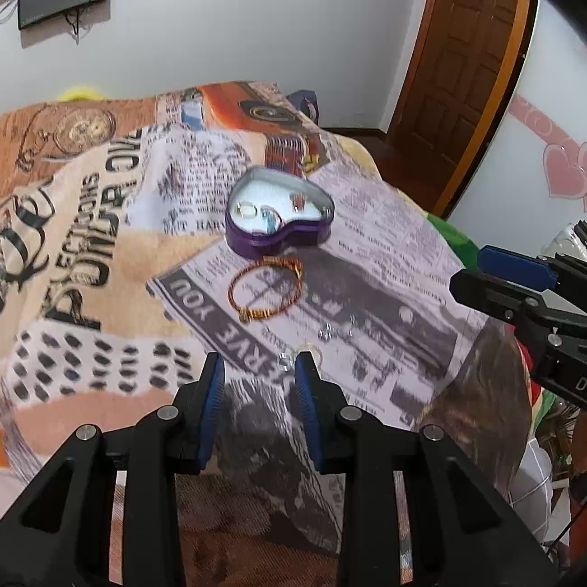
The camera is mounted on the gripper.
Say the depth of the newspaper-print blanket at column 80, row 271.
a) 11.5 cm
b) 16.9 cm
b
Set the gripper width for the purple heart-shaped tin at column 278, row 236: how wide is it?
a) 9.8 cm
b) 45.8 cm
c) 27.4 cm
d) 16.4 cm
a
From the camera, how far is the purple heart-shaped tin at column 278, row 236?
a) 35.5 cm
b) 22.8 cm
b
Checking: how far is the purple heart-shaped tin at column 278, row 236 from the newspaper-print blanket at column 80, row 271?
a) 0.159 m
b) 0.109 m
a
